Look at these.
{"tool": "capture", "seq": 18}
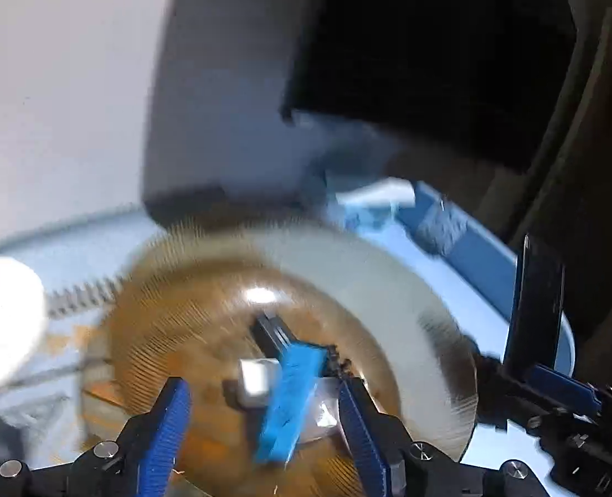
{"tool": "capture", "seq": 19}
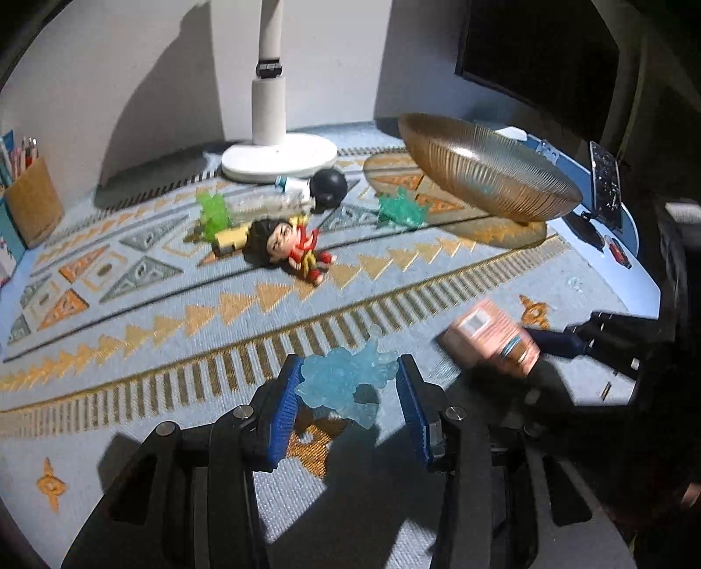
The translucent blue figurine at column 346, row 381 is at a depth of eleven centimetres.
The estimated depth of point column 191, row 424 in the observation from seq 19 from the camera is eleven centimetres.
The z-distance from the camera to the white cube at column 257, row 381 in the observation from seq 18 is twenty-two centimetres.
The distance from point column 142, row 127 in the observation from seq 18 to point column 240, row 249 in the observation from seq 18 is sixteen centimetres.
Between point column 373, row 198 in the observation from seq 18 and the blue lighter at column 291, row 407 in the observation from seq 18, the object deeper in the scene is point column 373, row 198 in the observation from seq 18.
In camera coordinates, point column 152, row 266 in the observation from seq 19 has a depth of eighteen centimetres.
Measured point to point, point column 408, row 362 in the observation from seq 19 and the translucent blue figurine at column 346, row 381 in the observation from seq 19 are three centimetres apart.
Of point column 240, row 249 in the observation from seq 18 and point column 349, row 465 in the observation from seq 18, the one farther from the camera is point column 240, row 249 in the observation from seq 18.
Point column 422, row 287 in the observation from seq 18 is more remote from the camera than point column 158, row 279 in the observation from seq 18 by seven centimetres.
